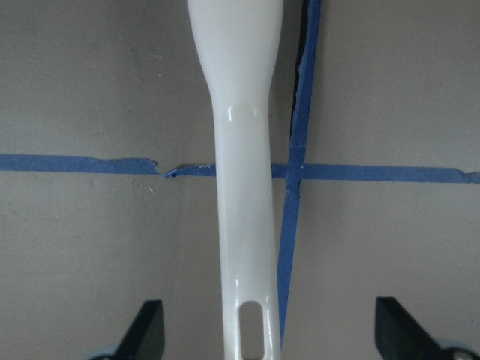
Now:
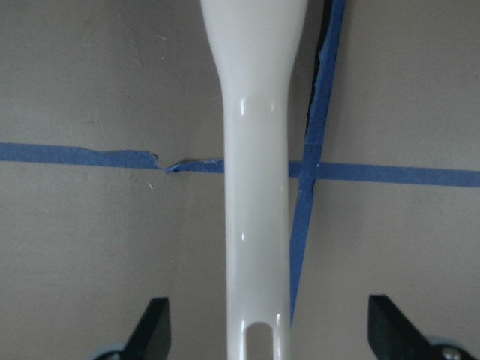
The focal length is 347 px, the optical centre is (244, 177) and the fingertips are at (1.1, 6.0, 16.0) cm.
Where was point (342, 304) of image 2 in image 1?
[332, 296]
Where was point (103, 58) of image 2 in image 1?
[106, 77]
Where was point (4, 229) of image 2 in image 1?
[17, 234]
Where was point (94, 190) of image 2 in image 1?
[100, 195]
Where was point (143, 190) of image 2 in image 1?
[144, 194]
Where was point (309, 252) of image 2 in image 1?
[298, 247]
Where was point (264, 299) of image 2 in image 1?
[254, 281]
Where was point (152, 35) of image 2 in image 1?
[150, 55]
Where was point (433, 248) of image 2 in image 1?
[413, 241]
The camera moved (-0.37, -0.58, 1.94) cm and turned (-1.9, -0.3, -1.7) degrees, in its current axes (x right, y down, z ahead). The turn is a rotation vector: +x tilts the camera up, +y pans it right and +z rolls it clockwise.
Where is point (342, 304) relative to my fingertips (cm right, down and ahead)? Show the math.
Same point in image 1: (332, 296)
Lens distortion: small
Without the rotation = (332, 296) rotated by (1.9, 0.3, 1.7) degrees = (330, 286)
Parallax in y = 286 − 304 = -18 px
Pixels from centre = 286 − 177 = 109 px
Depth = (focal length × move down − pixels from centre × move ahead) / parallax = (347 × (-0.58) − 109 × 1.94) / (-18) = (-201.26 − 211.46) / (-18) = -412.72 / (-18) = 22.9 cm
Right of the camera = (x − centre x) × depth / focal length = (342 − 244) × 22.9 / 347 = 6.5 cm
Down from the camera = (y − centre y) × depth / focal length = (304 − 177) × 22.9 / 347 = 8.4 cm
Offset = (right, down, depth) − fingertips = (6.5, 8.4, 22.9) − (1.1, 6.0, 16.0) = (5.4, 2.4, 6.9) cm
Is that point where the fingertips would close? no
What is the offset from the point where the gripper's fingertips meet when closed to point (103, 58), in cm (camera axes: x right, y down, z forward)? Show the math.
Same point in image 1: (106, 77)
Lens distortion: small
Without the rotation = (106, 77) rotated by (1.9, 0.3, 1.7) degrees = (110, 61)
Parallax in x = 110 − 103 = 7 px, too small to triangulate
Depth ≈ 16.7 cm
Right of the camera = (x − centre x) × depth / focal length = (103 − 244) × 16.7 / 347 = -6.8 cm
Down from the camera = (y − centre y) × depth / focal length = (58 − 177) × 16.7 / 347 = -5.7 cm
Offset = (right, down, depth) − fingertips = (-6.8, -5.7, 16.7) − (1.1, 6.0, 16.0) = (-7.9, -11.7, 0.7) cm
Is that point where the fingertips would close? no
